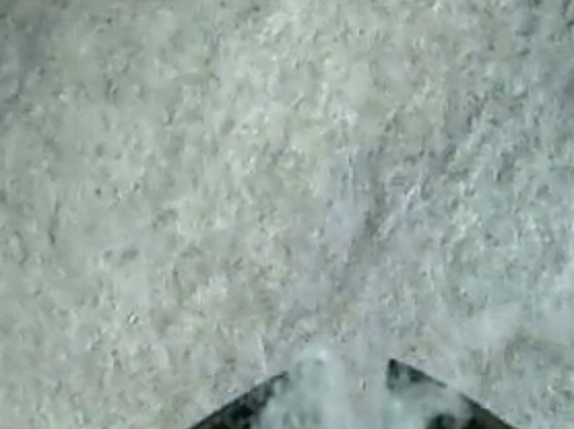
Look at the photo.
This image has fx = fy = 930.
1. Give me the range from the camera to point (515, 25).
About 8.4 in.
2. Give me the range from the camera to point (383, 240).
About 9.0 in.
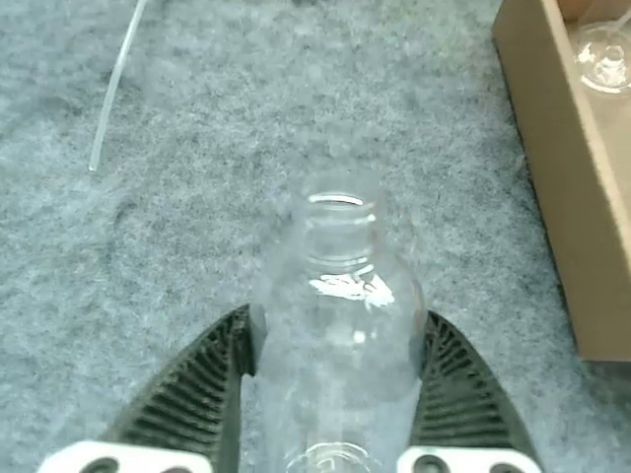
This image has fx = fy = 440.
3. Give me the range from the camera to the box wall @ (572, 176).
About 6.2 in.
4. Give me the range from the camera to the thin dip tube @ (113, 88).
About 7.7 in.
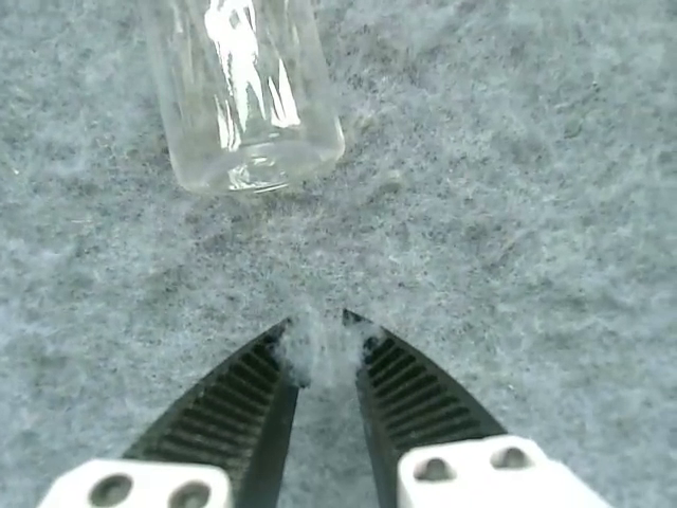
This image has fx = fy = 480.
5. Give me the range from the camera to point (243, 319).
About 5.3 in.
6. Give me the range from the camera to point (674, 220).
About 5.1 in.
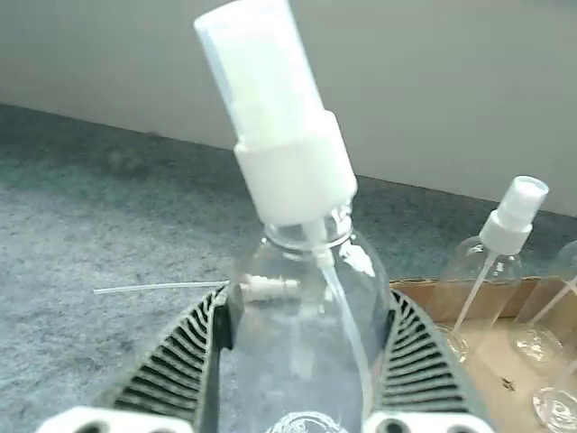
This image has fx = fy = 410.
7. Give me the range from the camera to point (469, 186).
About 18.5 in.
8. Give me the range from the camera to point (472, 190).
About 18.6 in.
